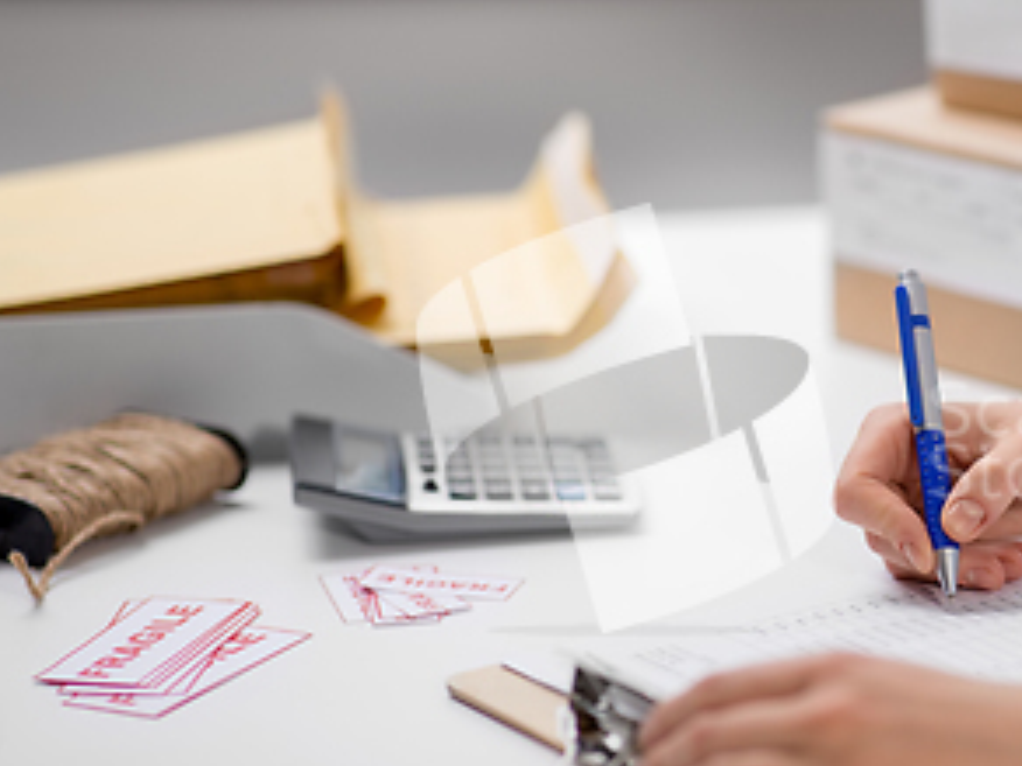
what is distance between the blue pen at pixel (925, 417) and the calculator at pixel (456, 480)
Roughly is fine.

20 centimeters

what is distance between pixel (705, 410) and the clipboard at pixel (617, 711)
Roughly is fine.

18 centimeters

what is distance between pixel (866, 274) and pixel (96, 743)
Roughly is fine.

51 centimeters

